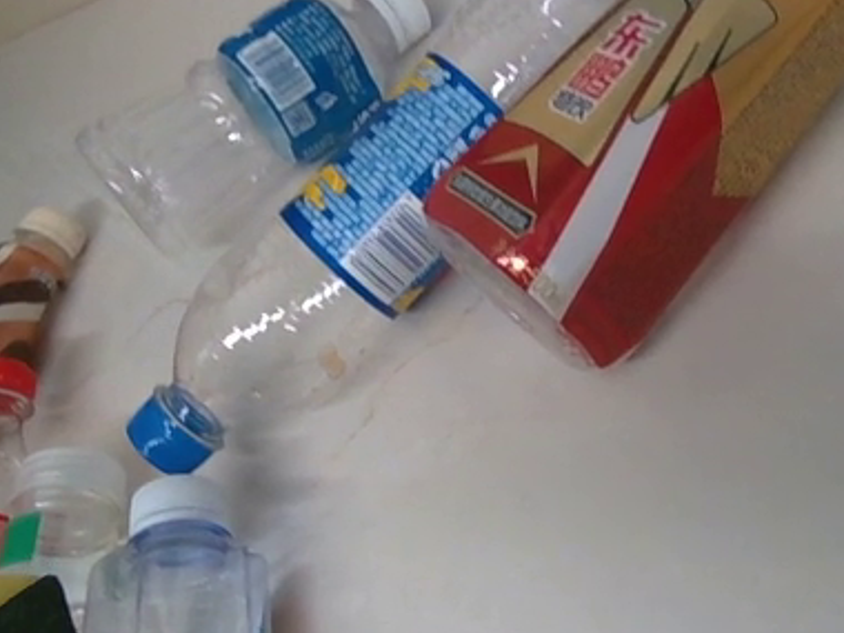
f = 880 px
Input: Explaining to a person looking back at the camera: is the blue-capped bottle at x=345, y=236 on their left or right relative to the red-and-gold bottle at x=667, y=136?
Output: right
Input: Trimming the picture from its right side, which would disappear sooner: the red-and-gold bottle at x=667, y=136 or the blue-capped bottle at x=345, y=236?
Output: the red-and-gold bottle
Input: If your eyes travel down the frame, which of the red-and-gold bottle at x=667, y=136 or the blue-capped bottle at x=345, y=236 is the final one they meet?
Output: the blue-capped bottle
